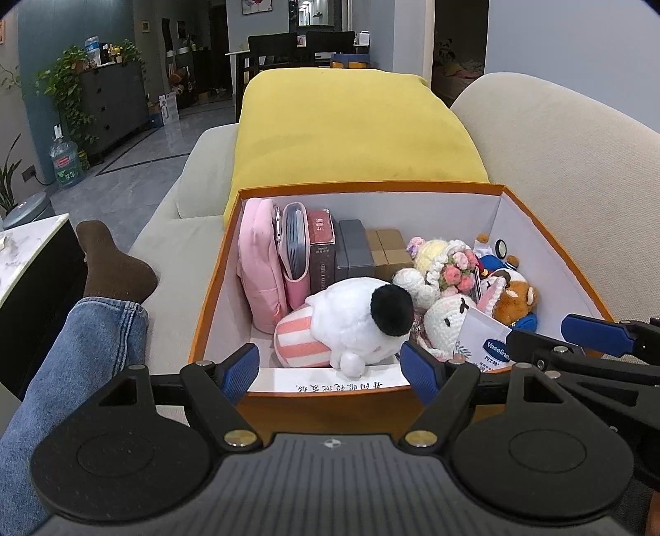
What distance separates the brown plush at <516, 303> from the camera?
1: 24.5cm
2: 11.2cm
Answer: 1: 24.5cm
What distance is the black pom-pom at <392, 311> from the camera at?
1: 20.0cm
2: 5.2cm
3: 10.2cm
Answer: 1: 20.0cm
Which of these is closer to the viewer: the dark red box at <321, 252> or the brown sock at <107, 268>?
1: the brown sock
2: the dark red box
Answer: 2: the dark red box
